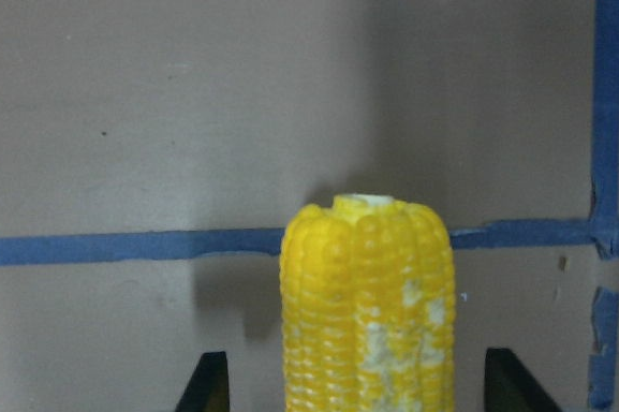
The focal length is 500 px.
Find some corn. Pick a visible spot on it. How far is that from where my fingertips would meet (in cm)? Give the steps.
Where the fingertips would meet: pixel (353, 369), depth ≈ 16.0 cm
Corn: pixel (368, 279), depth ≈ 13.1 cm
Ahead = object depth - fingertip depth = 13.1 - 16.0 = -2.9 cm
Right of the fingertips ≈ 0.2 cm
Down from the fingertips ≈ -3.4 cm
Straight-line distance = sqrt(ahead^2 + right^2 + down^2) = sqrt((-2.9)^2 + 0.2^2 + (-3.4)^2) = 4.5 cm
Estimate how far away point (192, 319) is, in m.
0.178
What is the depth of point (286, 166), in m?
0.172
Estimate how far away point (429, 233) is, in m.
0.137
